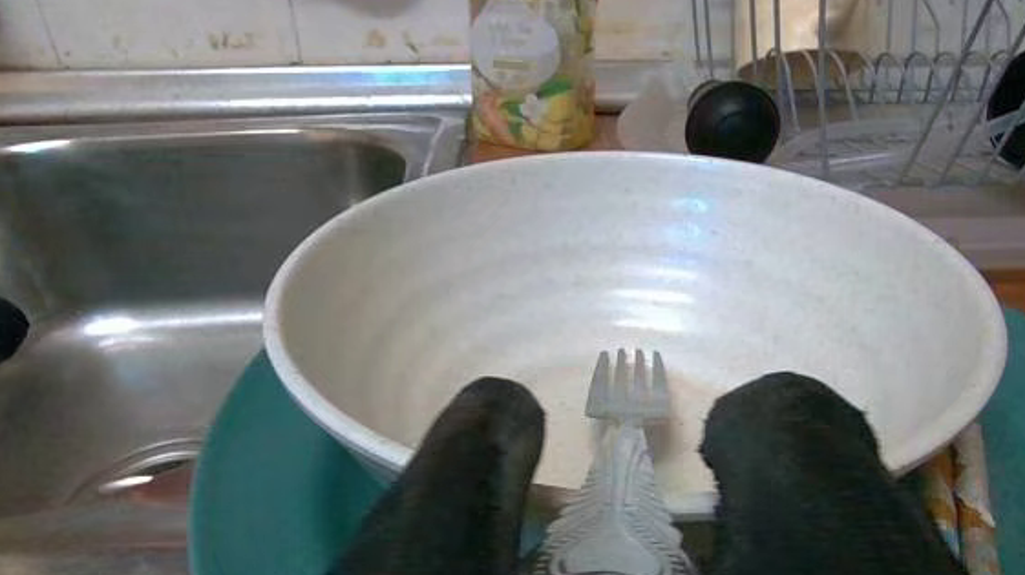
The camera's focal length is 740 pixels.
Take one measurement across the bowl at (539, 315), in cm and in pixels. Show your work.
True span ≈ 15.3 cm
Edge pixels: (274, 279), (996, 379)
Apparent span = √((996 − 274)² + (379 − 279)²) = 729 px
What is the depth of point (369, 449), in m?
0.125
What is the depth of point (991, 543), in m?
0.147
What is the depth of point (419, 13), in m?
0.563
